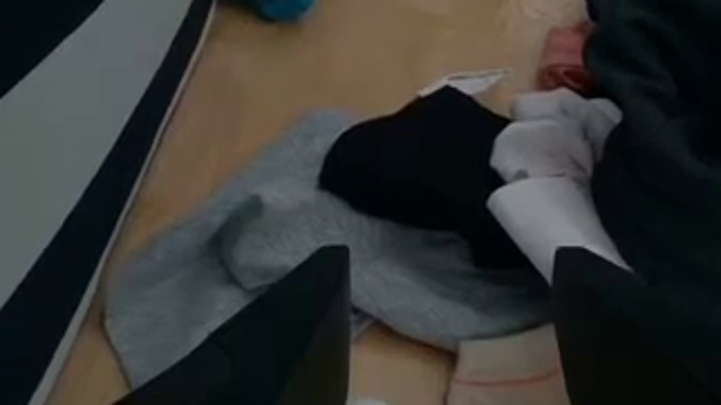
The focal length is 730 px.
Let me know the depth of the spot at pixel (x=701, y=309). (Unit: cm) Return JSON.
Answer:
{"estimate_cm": 27.9}
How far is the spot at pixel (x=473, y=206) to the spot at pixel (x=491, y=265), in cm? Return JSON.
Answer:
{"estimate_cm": 2.6}
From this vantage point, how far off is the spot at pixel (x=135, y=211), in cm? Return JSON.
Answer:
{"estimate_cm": 33.6}
